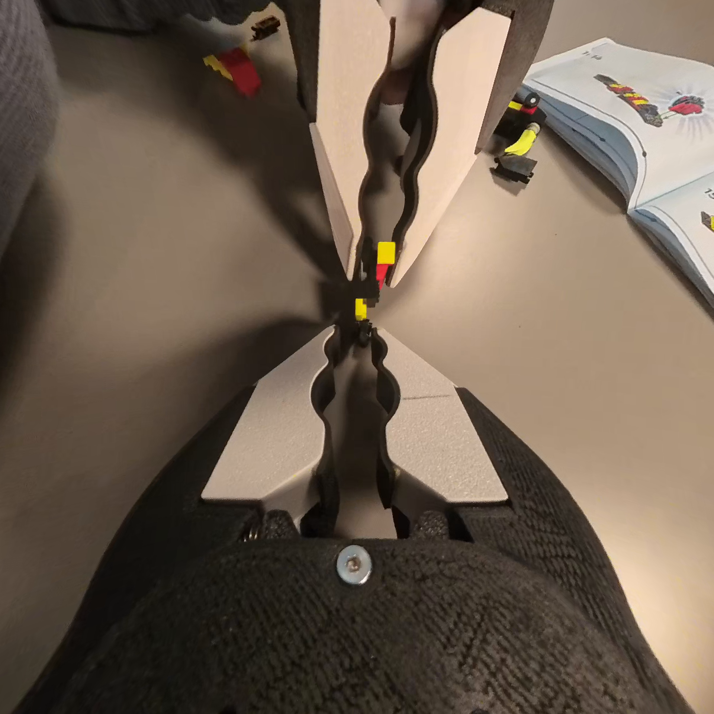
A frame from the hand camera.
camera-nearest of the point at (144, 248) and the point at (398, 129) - The point at (144, 248)
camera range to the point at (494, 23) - 105 millimeters
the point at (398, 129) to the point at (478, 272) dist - 114 millimeters
